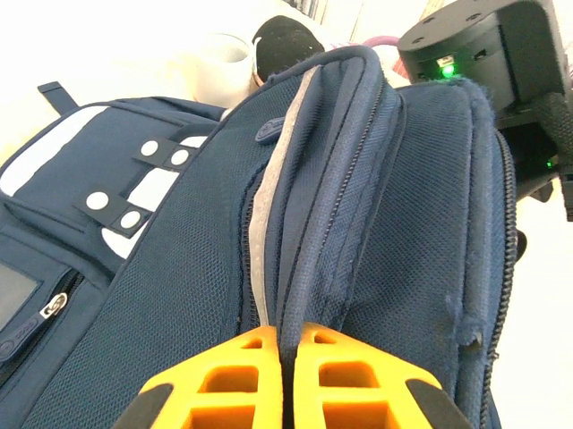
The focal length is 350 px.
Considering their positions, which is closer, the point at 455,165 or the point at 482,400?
the point at 482,400

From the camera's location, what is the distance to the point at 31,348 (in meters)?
0.213

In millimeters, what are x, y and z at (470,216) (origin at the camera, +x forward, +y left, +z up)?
(91, -49, -1)

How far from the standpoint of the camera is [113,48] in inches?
19.67

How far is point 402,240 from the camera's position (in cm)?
9.9

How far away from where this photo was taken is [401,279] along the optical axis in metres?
0.095

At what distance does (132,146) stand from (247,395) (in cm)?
27.2

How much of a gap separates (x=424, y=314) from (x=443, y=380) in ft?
0.050

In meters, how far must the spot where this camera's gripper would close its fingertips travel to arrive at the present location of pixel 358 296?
0.024

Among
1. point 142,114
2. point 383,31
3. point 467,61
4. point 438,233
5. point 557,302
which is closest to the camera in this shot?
point 438,233

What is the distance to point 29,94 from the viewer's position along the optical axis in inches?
16.43

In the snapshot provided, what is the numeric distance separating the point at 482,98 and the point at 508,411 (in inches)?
12.96

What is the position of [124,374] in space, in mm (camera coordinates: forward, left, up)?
(138, 63, -65)

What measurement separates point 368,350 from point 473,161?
0.199 ft

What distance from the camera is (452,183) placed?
0.097 m

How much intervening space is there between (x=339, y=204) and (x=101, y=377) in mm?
123

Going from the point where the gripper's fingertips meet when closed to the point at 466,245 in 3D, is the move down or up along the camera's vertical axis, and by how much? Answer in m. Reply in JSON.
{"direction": "up", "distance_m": 0.026}

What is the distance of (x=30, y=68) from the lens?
454 mm

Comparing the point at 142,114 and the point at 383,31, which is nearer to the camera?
the point at 142,114

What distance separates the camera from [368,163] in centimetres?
10.2

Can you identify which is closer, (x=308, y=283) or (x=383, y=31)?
(x=308, y=283)

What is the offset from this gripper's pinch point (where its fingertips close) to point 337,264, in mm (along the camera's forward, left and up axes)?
(4, -15, 20)

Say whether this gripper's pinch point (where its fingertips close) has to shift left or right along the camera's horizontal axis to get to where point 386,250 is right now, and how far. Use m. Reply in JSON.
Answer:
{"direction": "right", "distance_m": 0.029}

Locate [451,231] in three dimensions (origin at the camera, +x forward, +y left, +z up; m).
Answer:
(0.092, -0.045, -0.005)

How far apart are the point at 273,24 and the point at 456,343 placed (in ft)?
1.438

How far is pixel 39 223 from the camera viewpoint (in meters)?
0.255

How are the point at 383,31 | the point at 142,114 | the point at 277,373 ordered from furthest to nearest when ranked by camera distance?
the point at 383,31
the point at 142,114
the point at 277,373
